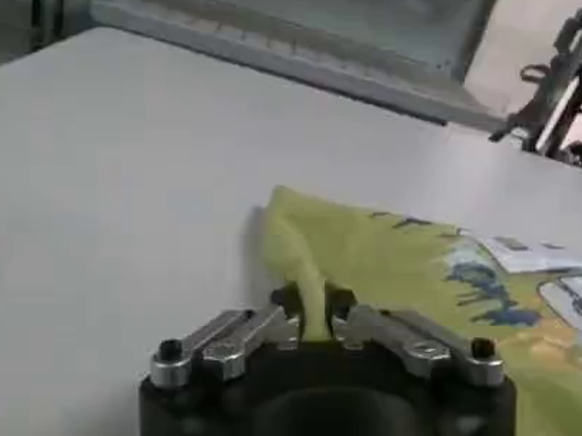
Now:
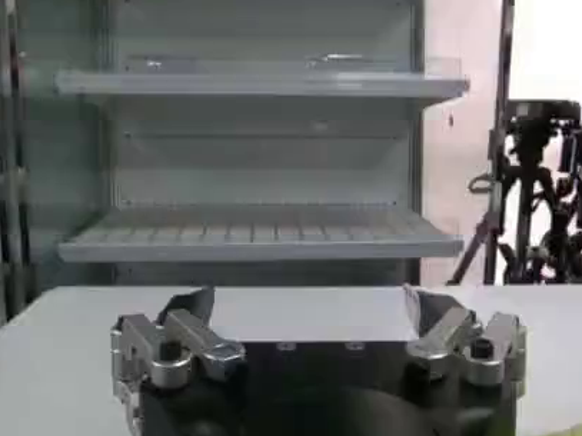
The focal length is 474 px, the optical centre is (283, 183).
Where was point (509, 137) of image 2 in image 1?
[581, 33]
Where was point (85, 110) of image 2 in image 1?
out of view
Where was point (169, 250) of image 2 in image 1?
[206, 41]
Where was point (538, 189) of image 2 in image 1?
out of view
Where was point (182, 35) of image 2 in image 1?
out of view
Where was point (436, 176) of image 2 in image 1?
[491, 52]
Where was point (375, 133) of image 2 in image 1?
out of view
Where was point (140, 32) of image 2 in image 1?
out of view
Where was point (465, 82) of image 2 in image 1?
out of view
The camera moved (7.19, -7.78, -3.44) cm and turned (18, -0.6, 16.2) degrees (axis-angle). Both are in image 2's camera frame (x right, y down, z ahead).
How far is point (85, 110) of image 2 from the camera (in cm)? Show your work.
Same point in image 1: out of view, so can't triangulate
Depth ≈ 122.4 cm
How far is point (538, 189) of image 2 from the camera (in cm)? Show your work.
Same point in image 1: out of view, so can't triangulate
Depth ≈ 121.0 cm
